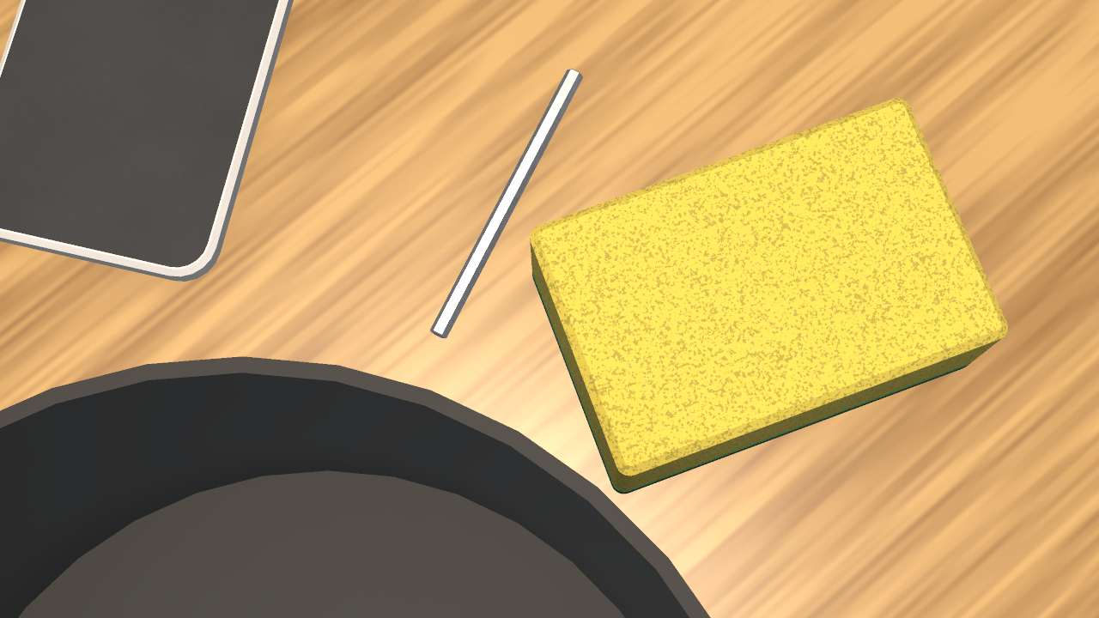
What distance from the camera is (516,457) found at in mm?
292

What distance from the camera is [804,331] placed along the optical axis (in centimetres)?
36.9

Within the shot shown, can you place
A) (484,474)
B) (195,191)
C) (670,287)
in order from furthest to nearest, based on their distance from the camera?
(195,191) > (670,287) > (484,474)

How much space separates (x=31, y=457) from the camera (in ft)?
1.02

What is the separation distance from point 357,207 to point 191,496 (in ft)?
0.28

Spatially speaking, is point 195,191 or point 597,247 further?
point 195,191

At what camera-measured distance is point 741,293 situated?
37.1cm

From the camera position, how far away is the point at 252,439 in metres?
0.35

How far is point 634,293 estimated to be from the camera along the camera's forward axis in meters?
0.37

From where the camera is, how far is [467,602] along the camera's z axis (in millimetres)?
388

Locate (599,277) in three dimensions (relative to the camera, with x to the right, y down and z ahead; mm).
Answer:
(12, -7, 372)

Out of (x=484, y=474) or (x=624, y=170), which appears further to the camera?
(x=624, y=170)

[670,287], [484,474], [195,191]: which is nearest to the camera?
[484,474]

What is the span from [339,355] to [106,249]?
65 mm

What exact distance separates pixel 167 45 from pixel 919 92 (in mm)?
198

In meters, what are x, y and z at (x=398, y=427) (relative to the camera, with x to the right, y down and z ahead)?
(-0.030, 0.024, 0.319)

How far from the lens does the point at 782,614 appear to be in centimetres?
39.1

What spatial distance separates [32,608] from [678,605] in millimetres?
184

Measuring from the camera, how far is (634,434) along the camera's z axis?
1.192ft

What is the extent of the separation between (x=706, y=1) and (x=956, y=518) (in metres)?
0.15

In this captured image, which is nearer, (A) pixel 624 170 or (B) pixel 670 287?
(B) pixel 670 287

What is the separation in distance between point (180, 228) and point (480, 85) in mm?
86

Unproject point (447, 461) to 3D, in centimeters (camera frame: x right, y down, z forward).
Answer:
(-2.2, 3.3, 34.4)
